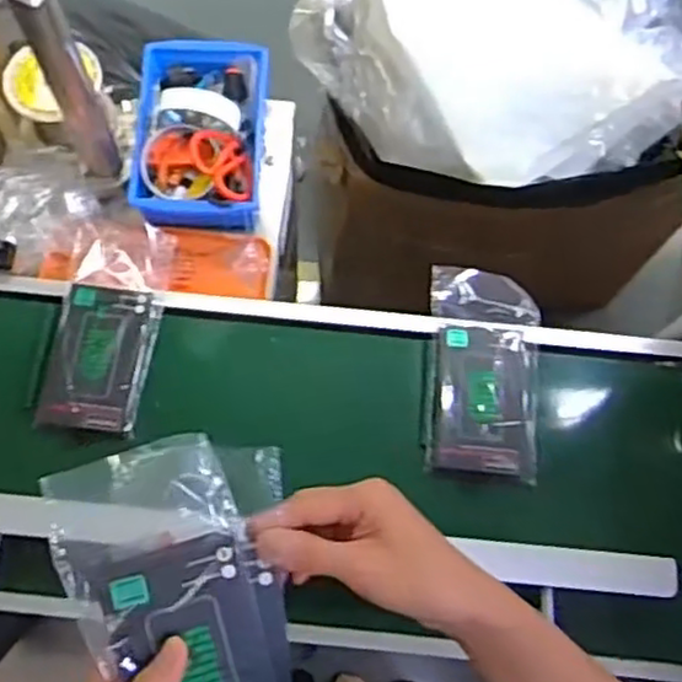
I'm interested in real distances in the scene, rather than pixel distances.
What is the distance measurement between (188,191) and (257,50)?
0.550 feet

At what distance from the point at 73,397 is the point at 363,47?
654 mm

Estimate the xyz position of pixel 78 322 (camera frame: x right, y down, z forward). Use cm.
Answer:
(-23.9, -1.7, 74.1)

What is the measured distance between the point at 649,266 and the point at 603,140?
15.35 inches

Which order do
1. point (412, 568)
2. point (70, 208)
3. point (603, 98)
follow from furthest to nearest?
point (603, 98)
point (70, 208)
point (412, 568)

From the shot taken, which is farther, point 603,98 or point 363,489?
point 603,98

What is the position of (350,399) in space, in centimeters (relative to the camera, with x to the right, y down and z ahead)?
(0.9, 5.9, 82.8)

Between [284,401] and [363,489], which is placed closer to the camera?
[363,489]

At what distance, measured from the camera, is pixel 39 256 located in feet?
2.747

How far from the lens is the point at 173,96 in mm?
855

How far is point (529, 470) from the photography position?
0.717 metres

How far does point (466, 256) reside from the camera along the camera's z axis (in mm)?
1229

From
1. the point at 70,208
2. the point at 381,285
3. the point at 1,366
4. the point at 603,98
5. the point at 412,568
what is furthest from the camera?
the point at 381,285

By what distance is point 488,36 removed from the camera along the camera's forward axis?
1068 millimetres

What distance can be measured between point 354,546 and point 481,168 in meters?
0.713

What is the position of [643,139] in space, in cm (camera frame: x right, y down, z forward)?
(43.4, -29.0, 118.9)

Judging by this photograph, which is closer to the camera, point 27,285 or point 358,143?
point 27,285

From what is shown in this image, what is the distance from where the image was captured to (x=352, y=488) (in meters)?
0.467

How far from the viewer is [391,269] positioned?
1314 mm

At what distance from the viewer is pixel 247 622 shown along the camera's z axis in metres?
0.457

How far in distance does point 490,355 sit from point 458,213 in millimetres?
498

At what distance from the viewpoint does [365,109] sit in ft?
3.560

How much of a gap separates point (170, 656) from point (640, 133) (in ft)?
3.375
